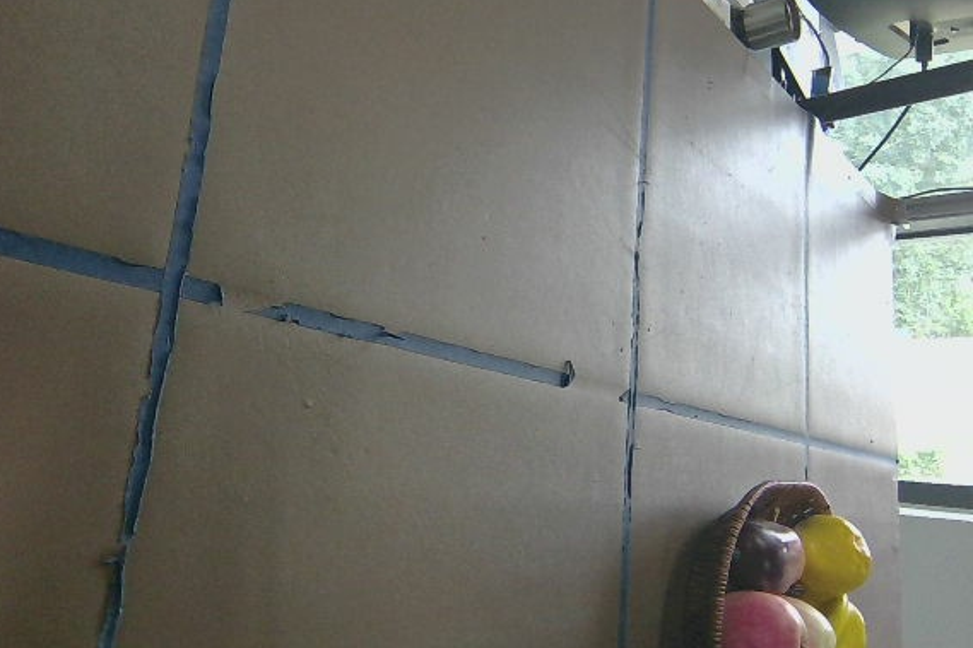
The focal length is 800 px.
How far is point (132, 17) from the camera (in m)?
0.330
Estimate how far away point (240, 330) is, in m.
0.356
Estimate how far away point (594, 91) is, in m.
0.604
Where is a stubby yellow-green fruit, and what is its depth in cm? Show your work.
Pixel: (838, 554)
Edge pixels: (829, 515), (839, 595)
Size in pixels = √((839 − 829)² + (595 − 515)²) = 81 px
True size ≈ 6.9 cm
Depth = focal length × true size ÷ size in pixels = 800 × 6.9 ÷ 81 = 68.1 cm
